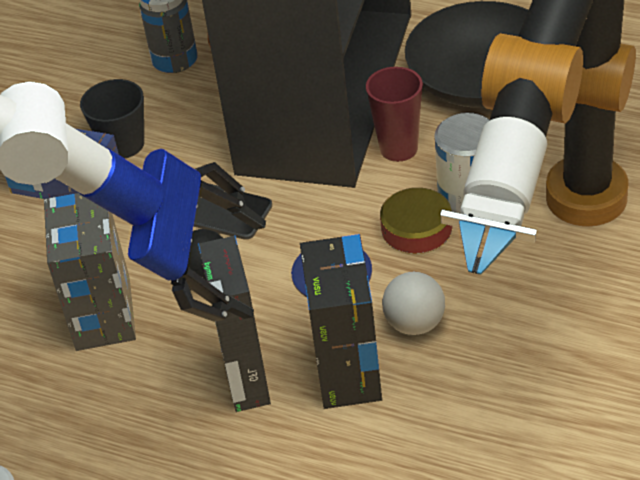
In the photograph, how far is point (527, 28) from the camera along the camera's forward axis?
147.3 centimetres

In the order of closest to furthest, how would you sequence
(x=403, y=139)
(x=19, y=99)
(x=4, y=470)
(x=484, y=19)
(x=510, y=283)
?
(x=19, y=99), (x=4, y=470), (x=510, y=283), (x=403, y=139), (x=484, y=19)

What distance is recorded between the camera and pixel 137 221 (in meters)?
1.294

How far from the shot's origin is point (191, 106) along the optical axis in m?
2.022

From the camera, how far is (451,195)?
180.5cm

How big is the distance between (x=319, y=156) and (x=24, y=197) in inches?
15.11

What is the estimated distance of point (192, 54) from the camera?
6.774 ft

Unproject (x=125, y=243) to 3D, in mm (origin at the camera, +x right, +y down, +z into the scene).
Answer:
(-237, 4, 1854)

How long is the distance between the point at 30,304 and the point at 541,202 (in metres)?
0.623

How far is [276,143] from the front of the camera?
6.106 feet

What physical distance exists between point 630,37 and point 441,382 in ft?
2.087

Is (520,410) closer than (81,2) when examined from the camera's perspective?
Yes

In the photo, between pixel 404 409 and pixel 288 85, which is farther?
pixel 288 85

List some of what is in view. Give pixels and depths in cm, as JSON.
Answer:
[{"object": "ball", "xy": [413, 303], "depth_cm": 166.0}, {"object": "box", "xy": [235, 328], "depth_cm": 156.1}]

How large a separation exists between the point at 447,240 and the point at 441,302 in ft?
0.487

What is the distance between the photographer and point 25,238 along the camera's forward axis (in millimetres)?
1877

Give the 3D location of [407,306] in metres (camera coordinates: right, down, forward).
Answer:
(0.096, 0.073, 1.662)

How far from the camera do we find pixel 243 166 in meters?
1.905
